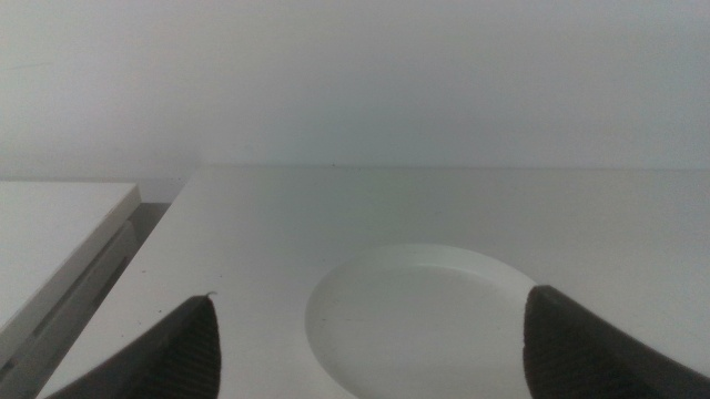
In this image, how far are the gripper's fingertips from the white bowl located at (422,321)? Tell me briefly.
Around 27.1 centimetres, I'd say.

